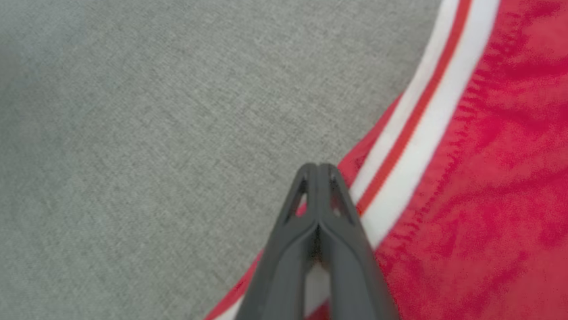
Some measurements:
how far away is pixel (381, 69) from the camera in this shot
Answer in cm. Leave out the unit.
12.6
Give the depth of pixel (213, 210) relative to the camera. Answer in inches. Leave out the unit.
4.9
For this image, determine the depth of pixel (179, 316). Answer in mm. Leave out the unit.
113
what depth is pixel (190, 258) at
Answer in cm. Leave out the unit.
12.0
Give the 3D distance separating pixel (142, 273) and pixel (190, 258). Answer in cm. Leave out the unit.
2.0
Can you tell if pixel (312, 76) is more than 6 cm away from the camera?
yes
